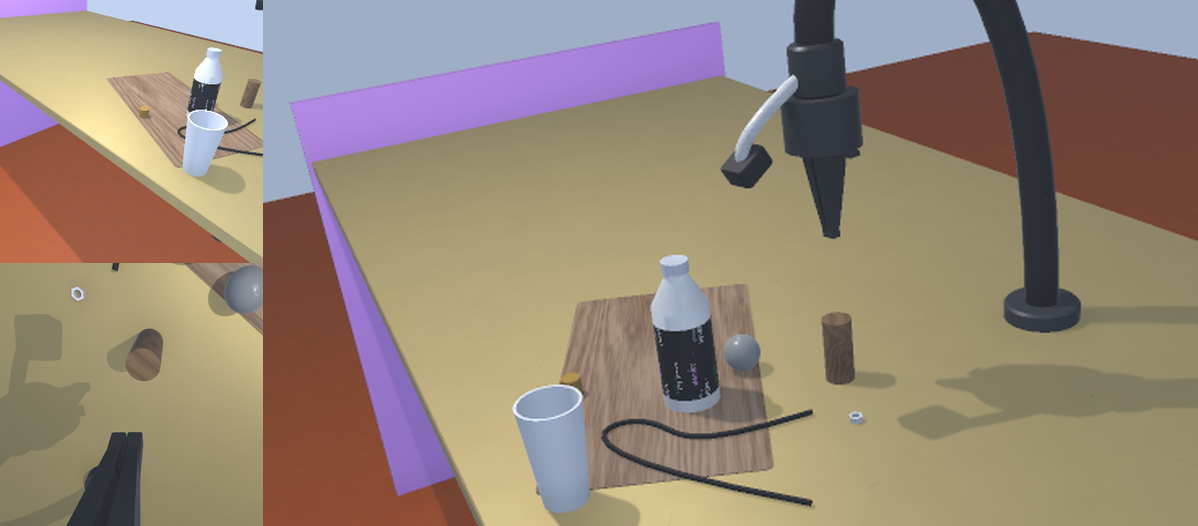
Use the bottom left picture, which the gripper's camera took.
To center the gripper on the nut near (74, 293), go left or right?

Left

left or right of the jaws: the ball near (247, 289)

Right

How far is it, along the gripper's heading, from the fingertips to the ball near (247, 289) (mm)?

Approximately 125 millimetres

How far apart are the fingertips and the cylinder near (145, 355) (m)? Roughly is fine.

Approximately 0.10 metres

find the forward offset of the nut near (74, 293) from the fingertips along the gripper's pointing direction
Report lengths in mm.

Approximately 172 millimetres

